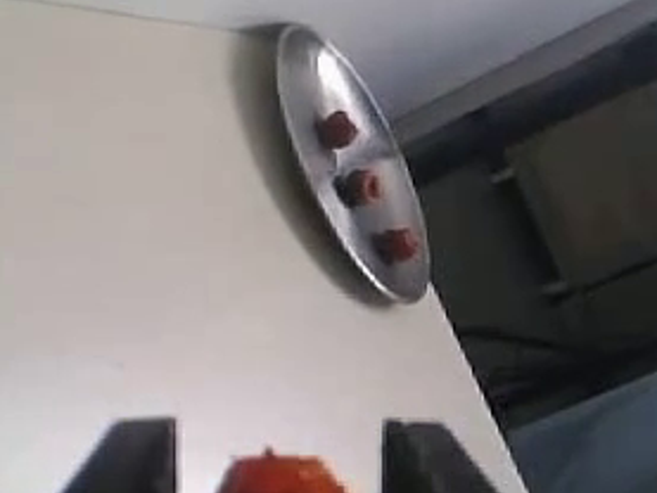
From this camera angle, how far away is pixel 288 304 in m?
0.627

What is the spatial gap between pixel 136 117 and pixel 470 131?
1.866 metres

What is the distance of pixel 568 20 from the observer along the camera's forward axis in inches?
50.26

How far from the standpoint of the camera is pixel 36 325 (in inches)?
17.03

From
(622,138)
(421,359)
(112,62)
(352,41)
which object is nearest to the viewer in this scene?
(112,62)

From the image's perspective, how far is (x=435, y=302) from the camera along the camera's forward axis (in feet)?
2.760

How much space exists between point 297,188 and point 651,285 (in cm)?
307.3

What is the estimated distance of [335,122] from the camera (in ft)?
2.577

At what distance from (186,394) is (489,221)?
3214 mm

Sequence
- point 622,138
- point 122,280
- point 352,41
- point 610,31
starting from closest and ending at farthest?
point 122,280, point 352,41, point 610,31, point 622,138

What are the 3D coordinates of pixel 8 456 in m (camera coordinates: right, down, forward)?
(-0.108, 0.070, 0.392)

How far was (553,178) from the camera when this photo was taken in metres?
3.696

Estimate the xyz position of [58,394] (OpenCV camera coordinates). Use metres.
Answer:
(-0.099, 0.054, 0.428)

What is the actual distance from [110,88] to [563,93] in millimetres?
1858

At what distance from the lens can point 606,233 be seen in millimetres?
3650

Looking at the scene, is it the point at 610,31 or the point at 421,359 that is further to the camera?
the point at 610,31

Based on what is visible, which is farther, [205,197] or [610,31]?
[610,31]

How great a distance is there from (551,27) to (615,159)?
244.3 centimetres

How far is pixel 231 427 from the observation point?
52.3cm

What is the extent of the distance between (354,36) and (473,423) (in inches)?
12.13

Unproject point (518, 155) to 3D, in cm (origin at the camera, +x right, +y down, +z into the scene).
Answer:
(60.5, -29.3, 374.9)

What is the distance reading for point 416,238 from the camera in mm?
824

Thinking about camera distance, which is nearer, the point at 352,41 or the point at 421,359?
the point at 421,359
